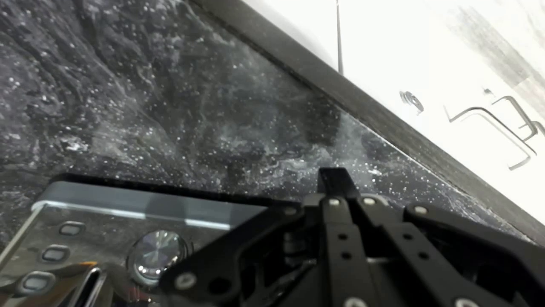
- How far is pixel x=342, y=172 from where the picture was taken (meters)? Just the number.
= 0.159
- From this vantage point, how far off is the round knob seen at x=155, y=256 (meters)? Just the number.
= 0.178
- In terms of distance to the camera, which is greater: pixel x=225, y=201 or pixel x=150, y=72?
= pixel x=225, y=201
